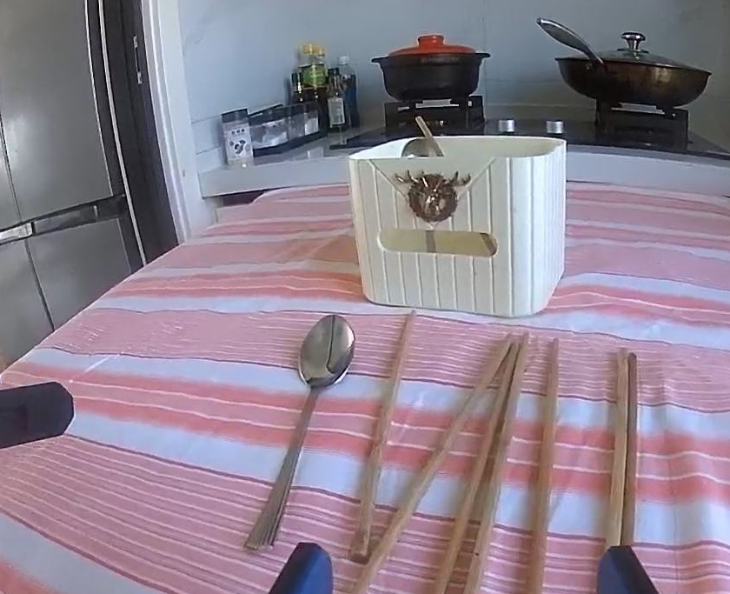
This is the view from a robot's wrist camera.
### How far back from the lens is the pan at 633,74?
about 84.2 cm

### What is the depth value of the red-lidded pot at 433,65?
about 102.8 cm

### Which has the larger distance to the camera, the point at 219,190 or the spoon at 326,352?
the point at 219,190

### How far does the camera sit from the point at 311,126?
about 125.3 cm

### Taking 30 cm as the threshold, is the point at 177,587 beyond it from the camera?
no

